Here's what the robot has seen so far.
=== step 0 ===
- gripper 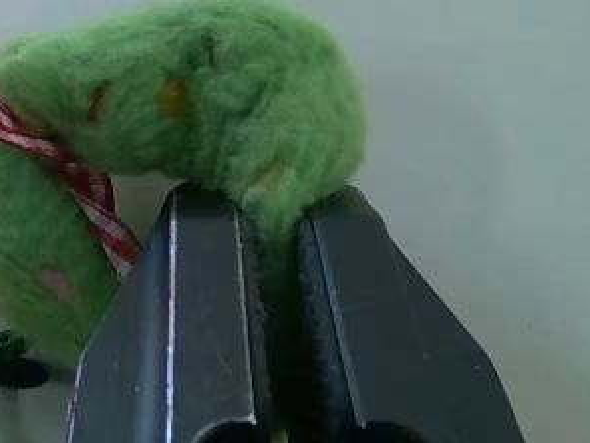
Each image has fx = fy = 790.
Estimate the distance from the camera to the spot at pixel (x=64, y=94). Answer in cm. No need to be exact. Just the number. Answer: 9
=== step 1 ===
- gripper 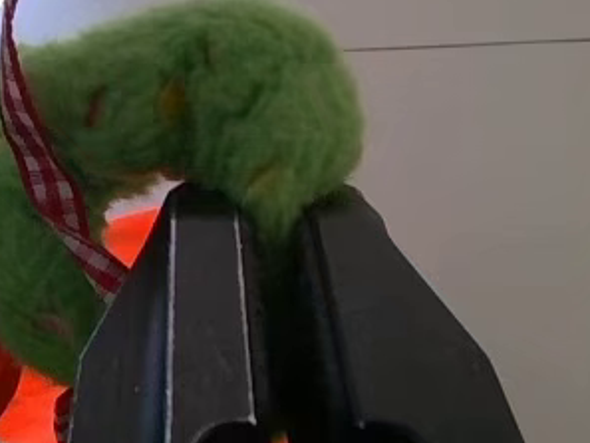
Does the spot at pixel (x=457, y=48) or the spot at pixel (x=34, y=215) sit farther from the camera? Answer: spot at pixel (x=457, y=48)
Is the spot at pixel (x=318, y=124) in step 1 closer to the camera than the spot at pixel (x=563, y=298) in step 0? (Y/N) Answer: Y
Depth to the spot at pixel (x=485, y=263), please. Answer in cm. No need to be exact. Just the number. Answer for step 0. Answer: 11
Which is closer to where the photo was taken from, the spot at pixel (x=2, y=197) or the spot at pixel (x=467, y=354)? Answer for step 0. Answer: spot at pixel (x=467, y=354)
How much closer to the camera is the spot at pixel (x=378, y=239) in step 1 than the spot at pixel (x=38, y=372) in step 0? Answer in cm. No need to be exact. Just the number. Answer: 3
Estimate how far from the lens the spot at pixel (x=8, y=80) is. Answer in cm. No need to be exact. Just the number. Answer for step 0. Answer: 9
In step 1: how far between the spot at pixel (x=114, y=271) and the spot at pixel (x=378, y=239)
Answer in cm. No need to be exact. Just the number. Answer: 3
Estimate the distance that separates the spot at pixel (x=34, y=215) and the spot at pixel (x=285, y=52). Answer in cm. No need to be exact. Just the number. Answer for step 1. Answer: 3
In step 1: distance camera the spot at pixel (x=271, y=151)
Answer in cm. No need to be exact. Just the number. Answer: 8
